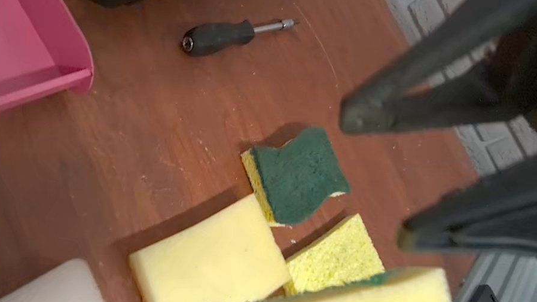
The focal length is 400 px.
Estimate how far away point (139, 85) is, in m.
0.331
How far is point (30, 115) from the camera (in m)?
0.273
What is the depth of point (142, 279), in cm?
26.2
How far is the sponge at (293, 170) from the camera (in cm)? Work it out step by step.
Real span ≈ 6.3 cm
Edge pixels: (283, 146), (312, 213)
Span in the image = √((312 − 283)² + (213 − 146)²) = 73 px
Depth = focal length × real span ÷ span in the image = 400 × 6.3 ÷ 73 = 34.5 cm
